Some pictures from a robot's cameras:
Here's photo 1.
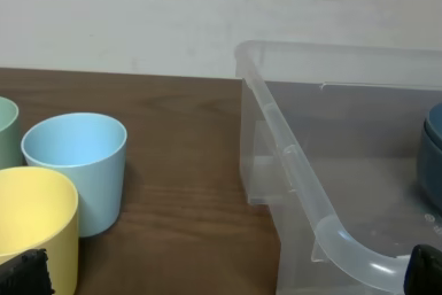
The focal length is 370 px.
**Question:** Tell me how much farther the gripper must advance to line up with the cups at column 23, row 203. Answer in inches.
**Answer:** 5.5 inches.

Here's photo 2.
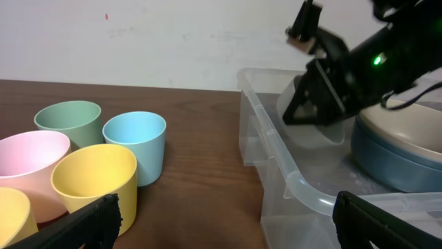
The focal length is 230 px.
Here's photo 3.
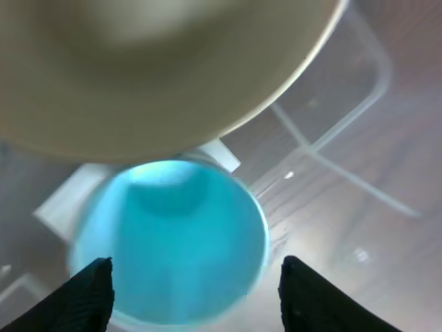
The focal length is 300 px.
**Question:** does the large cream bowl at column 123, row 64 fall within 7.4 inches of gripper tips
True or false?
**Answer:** True.

